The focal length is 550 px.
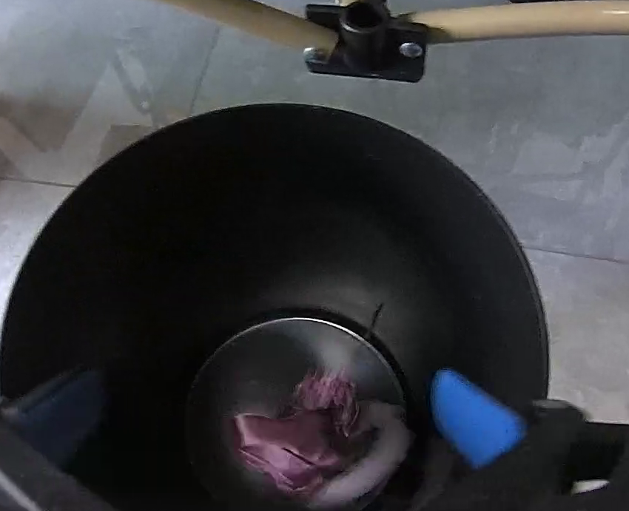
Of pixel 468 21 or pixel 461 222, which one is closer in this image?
pixel 468 21

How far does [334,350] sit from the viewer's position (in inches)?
18.24

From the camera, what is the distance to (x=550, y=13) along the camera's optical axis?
0.180 meters

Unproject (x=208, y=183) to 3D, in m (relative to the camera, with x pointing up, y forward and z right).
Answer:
(0.037, 0.277, -0.054)

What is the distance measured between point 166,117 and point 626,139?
530 millimetres

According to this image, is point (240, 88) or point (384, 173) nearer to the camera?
point (384, 173)

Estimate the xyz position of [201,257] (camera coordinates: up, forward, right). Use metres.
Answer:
(-0.002, 0.335, -0.069)

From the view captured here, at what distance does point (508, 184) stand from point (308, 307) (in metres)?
0.250

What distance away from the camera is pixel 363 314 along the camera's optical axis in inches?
17.05

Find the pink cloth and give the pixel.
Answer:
[307, 441]

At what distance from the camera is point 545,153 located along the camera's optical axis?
553mm

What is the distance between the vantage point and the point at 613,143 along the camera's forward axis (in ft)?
1.832

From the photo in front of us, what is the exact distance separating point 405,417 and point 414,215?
0.696ft

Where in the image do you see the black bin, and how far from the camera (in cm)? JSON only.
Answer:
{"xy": [270, 226], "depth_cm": 33.0}

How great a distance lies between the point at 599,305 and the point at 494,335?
31.1 centimetres

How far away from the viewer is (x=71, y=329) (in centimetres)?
24.4

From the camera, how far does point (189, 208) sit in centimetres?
28.6

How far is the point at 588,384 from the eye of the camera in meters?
0.455

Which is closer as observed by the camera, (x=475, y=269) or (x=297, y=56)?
(x=475, y=269)
